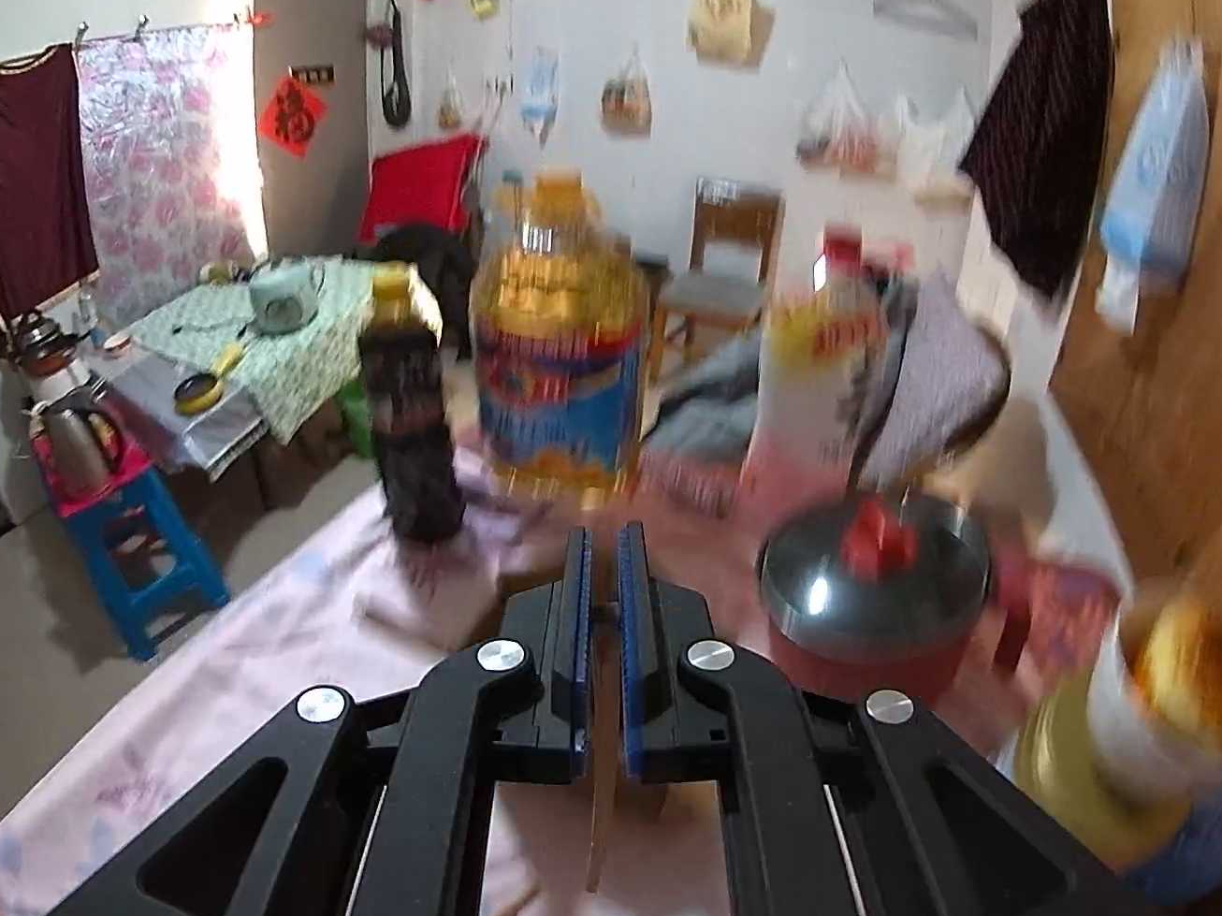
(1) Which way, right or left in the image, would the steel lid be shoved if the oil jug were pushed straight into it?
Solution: Right
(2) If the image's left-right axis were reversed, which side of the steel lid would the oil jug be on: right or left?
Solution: Right
